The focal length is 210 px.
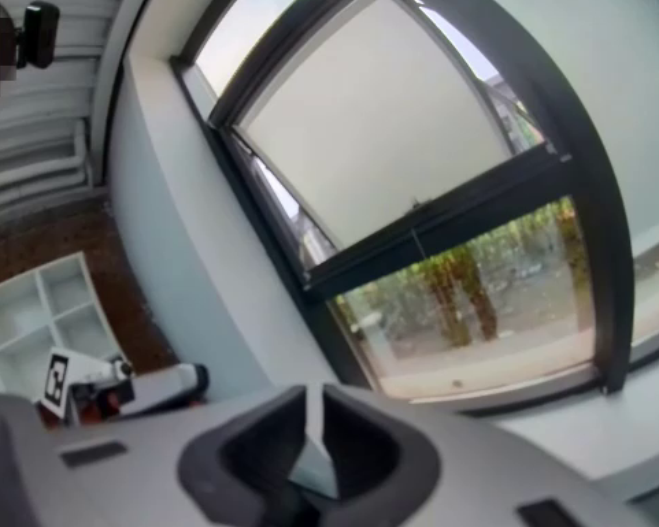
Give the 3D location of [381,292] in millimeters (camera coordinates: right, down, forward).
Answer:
(220, 119, 858)

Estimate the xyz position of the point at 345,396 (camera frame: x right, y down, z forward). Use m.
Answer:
(0.009, 0.064, 0.089)

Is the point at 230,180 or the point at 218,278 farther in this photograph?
the point at 230,180

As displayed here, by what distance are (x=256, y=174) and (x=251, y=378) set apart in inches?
30.52

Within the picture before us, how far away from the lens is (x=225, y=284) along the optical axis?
1.822ft

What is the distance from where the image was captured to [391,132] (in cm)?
67.9

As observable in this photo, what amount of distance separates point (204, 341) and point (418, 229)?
84.8 cm

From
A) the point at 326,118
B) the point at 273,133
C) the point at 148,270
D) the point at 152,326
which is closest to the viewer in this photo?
the point at 326,118

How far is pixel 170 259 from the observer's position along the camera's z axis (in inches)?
25.60

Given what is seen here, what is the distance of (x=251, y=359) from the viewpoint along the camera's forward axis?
21.08 inches

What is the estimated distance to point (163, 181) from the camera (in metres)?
0.527

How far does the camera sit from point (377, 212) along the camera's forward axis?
0.857m

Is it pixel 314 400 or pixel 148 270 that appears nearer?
pixel 314 400

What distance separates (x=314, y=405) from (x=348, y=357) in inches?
9.81

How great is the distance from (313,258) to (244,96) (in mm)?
714

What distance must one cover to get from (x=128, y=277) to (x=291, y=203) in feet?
4.431

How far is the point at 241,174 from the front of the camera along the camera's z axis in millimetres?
722

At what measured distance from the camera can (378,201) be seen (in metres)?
0.831

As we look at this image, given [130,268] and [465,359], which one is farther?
[130,268]

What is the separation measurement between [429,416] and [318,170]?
88.9 cm

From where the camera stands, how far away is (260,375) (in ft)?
1.761

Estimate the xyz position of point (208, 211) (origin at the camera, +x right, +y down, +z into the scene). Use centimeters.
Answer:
(-39.4, -18.0, 61.4)

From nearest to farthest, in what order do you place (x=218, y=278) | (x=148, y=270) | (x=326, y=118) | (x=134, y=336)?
(x=218, y=278) < (x=326, y=118) < (x=148, y=270) < (x=134, y=336)
